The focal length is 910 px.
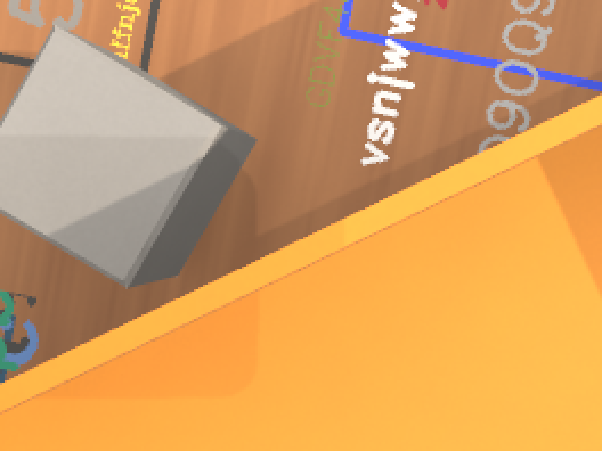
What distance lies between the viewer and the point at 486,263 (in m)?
0.148

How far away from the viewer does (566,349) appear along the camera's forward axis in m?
0.146

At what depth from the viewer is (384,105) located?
0.153 metres

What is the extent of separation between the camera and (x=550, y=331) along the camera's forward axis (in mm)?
147
